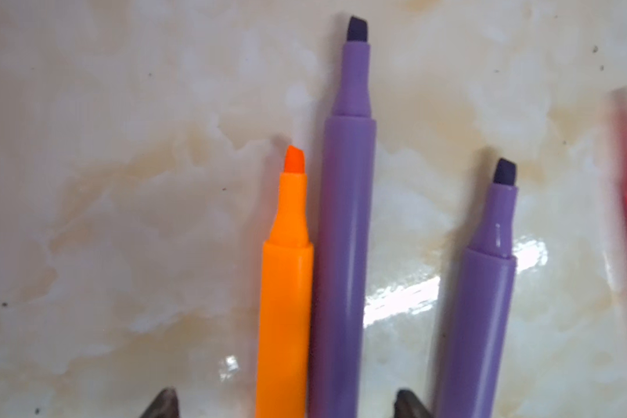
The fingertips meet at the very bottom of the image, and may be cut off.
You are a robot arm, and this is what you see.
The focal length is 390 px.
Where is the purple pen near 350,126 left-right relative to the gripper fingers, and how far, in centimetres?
1.8 to the right

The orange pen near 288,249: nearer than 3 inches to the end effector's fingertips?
yep

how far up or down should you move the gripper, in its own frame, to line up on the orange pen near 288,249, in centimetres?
2.4 up

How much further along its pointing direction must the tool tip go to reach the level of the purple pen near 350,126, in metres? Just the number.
0.041

